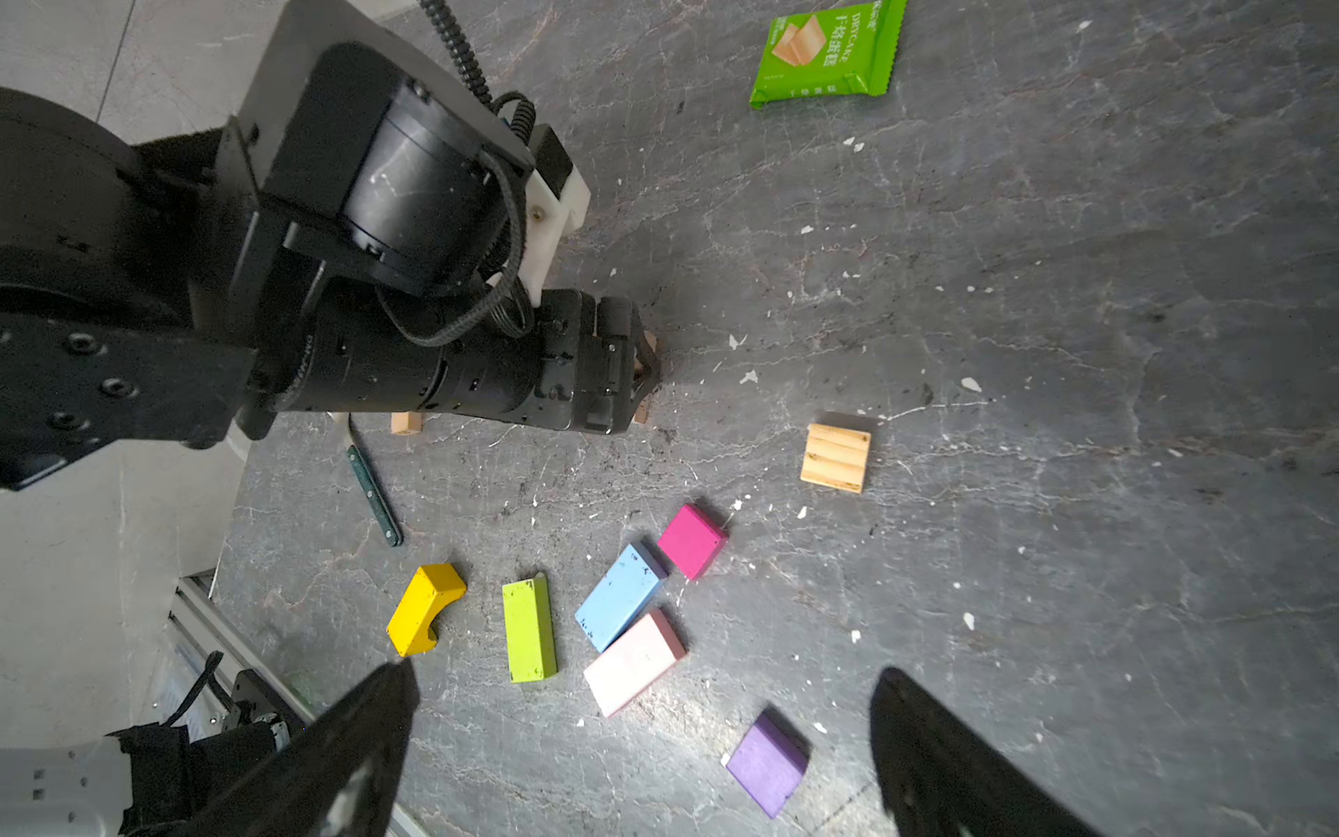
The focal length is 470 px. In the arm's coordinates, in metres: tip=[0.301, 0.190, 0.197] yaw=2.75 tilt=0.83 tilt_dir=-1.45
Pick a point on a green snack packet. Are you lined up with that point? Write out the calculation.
Green snack packet: at (830, 54)
Where the gripper would land if lowered straight down: (797, 592)
Offset right in the image: about 0.046 m
Offset up in the image: about 0.289 m
Image right, in the arm's axes = (cos(yaw), sin(yaw)) = (cos(2.75), sin(2.75)) = (-0.924, 0.382)
Image up, in the arm's axes = (-sin(yaw), cos(yaw)) = (-0.382, -0.924)
Move = offset right * image right + offset up * image up = 0.046 * (-0.924, 0.382) + 0.289 * (-0.382, -0.924) = (-0.153, -0.249) m
Target = tip + move = (0.301, 0.190) + (-0.153, -0.249) = (0.148, -0.059) m
Distance to move = sqrt((-0.153)^2 + (-0.249)^2) = 0.292 m
Lined up (within 0.02 m)? 0.292 >= 0.02, so no
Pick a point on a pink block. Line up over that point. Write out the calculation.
Pink block: at (644, 655)
Where the gripper would land if lowered straight down: (797, 592)
Offset right in the image: about -0.087 m
Offset up in the image: about -0.035 m
Image right, in the arm's axes = (cos(yaw), sin(yaw)) = (cos(2.75), sin(2.75)) = (-0.924, 0.382)
Image up, in the arm's axes = (-sin(yaw), cos(yaw)) = (-0.382, -0.924)
Move = offset right * image right + offset up * image up = -0.087 * (-0.924, 0.382) + (-0.035) * (-0.382, -0.924) = (0.094, -0.001) m
Target = tip + move = (0.301, 0.190) + (0.094, -0.001) = (0.395, 0.189) m
Distance to move = sqrt(0.094^2 + (-0.001)^2) = 0.094 m
Lined up before the move (within 0.02 m)? 0.094 >= 0.02, so no
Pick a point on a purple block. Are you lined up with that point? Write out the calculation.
Purple block: at (769, 762)
Where the gripper would land if lowered straight down: (797, 592)
Offset right in the image: about -0.017 m
Offset up in the image: about -0.074 m
Image right, in the arm's axes = (cos(yaw), sin(yaw)) = (cos(2.75), sin(2.75)) = (-0.924, 0.382)
Image up, in the arm's axes = (-sin(yaw), cos(yaw)) = (-0.382, -0.924)
Move = offset right * image right + offset up * image up = -0.017 * (-0.924, 0.382) + (-0.074) * (-0.382, -0.924) = (0.044, 0.062) m
Target = tip + move = (0.301, 0.190) + (0.044, 0.062) = (0.345, 0.252) m
Distance to move = sqrt(0.044^2 + 0.062^2) = 0.076 m
Lined up (within 0.02 m)? 0.076 >= 0.02, so no
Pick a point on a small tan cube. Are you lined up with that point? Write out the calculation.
Small tan cube: at (839, 448)
Where the gripper would land if lowered straight down: (797, 592)
Offset right in the image: about 0.030 m
Offset up in the image: about 0.070 m
Image right, in the arm's axes = (cos(yaw), sin(yaw)) = (cos(2.75), sin(2.75)) = (-0.924, 0.382)
Image up, in the arm's axes = (-sin(yaw), cos(yaw)) = (-0.382, -0.924)
Move = offset right * image right + offset up * image up = 0.030 * (-0.924, 0.382) + 0.070 * (-0.382, -0.924) = (-0.054, -0.053) m
Target = tip + move = (0.301, 0.190) + (-0.054, -0.053) = (0.247, 0.137) m
Distance to move = sqrt((-0.054)^2 + (-0.053)^2) = 0.076 m
Lined up (within 0.02 m)? 0.076 >= 0.02, so no
